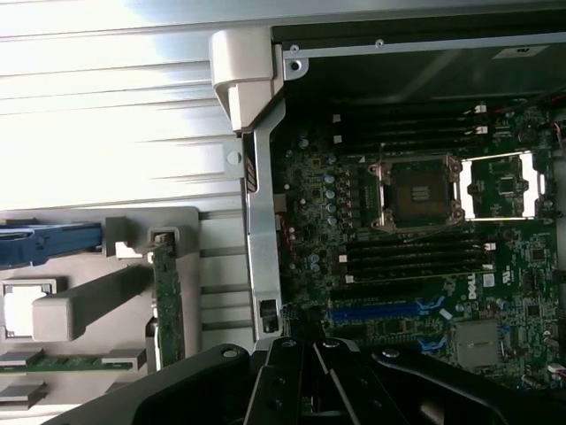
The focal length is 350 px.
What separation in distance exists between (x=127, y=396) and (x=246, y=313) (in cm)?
30.1

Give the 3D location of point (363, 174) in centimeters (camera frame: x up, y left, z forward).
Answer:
(4.2, -8.2, 35.2)

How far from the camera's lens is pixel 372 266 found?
0.351 meters

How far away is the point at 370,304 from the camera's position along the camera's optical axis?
0.356 metres

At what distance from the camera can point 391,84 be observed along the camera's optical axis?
0.300 meters

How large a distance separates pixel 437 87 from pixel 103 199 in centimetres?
34.9

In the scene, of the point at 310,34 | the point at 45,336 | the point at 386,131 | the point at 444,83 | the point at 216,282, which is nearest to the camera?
the point at 310,34

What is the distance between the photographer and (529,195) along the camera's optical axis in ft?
1.011

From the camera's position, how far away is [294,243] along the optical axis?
351 mm

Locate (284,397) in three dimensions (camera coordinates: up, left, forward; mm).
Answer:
(-41, -1, 78)

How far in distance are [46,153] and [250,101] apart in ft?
0.933

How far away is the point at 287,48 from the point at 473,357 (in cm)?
34.6

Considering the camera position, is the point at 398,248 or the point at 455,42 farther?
the point at 398,248

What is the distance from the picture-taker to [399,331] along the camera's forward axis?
0.358 metres

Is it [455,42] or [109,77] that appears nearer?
[455,42]

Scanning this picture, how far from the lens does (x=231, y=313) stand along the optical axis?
1.226 feet

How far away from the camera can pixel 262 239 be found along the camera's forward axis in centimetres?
20.3

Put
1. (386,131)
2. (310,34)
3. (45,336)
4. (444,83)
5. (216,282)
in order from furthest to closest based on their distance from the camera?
(216,282) > (386,131) > (444,83) > (45,336) > (310,34)

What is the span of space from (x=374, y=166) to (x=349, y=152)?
0.029 metres

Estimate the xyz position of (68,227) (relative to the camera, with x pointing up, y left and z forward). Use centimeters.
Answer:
(-0.9, 17.3, 27.9)

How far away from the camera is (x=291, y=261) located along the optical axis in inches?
13.77

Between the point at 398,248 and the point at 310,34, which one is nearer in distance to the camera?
the point at 310,34

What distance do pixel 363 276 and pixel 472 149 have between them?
0.172m
